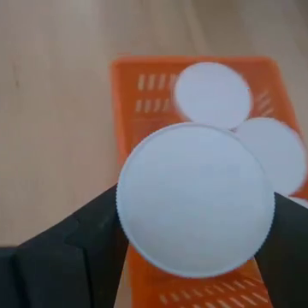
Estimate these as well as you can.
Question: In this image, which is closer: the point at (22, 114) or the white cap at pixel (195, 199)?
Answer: Measured from the camera, the closer of the point at (22, 114) and the white cap at pixel (195, 199) is the white cap at pixel (195, 199).

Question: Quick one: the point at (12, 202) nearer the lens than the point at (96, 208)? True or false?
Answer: false

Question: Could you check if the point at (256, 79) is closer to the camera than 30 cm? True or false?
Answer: true

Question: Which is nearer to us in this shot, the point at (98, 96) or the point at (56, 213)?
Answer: Of the point at (98, 96) and the point at (56, 213), the shallower in depth is the point at (56, 213).

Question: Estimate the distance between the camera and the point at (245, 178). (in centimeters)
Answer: The camera's distance to the point at (245, 178) comes out to 8.3 cm.

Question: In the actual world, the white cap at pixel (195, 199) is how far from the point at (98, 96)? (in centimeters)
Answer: In the real scene, the white cap at pixel (195, 199) and the point at (98, 96) are separated by 15.8 cm, point to point.

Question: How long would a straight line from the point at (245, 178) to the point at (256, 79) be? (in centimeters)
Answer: Measured point to point, the point at (245, 178) and the point at (256, 79) are 12.7 cm apart.

